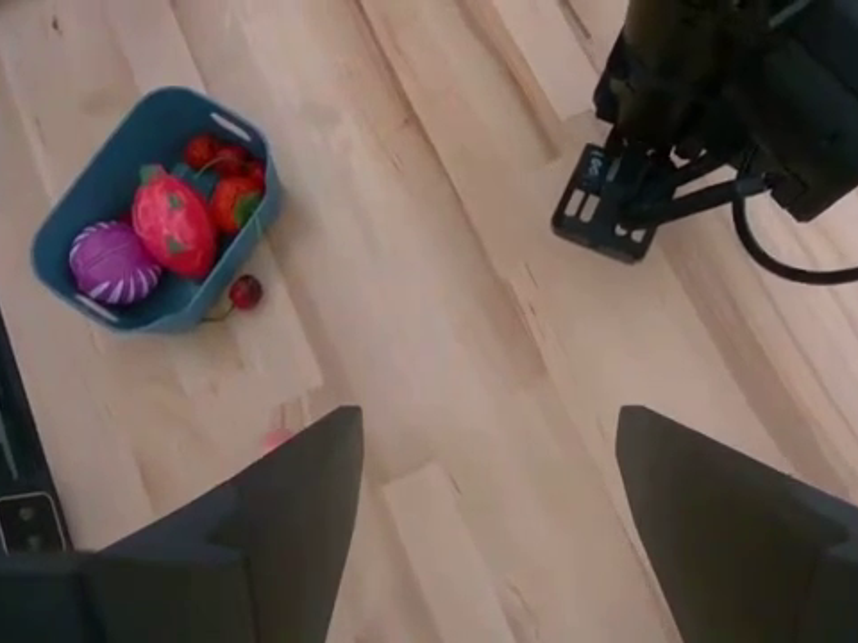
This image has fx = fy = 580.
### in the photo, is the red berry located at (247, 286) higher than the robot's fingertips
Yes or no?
yes

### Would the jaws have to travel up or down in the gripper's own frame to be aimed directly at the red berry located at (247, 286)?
down

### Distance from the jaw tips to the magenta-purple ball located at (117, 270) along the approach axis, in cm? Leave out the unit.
26.2

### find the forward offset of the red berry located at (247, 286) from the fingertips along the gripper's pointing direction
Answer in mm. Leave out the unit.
281

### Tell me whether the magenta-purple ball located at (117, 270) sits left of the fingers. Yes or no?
yes

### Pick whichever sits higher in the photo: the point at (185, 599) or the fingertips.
the fingertips

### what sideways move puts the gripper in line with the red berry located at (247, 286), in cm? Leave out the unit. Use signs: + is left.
+14.5

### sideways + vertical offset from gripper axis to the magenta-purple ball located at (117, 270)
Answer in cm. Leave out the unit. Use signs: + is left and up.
(+22.1, -4.1)

